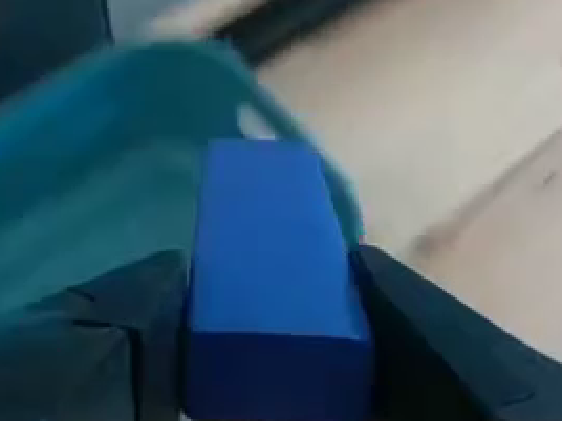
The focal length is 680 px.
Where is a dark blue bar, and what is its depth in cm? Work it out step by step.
Location: (273, 275)
Endpoints: (190, 282), (356, 286)
Size in pixels = sqrt((356 - 190)**2 + (286 - 282)**2) = 166 px
Physical size ~ 2.3 cm
Depth = focal length * physical size / size in pixels = 680 * 2.3 / 166 = 9.4 cm
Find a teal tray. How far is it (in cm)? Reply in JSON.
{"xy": [5, 231], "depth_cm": 25.0}
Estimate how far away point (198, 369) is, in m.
0.087
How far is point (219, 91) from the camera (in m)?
0.229
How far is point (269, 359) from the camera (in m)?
0.086
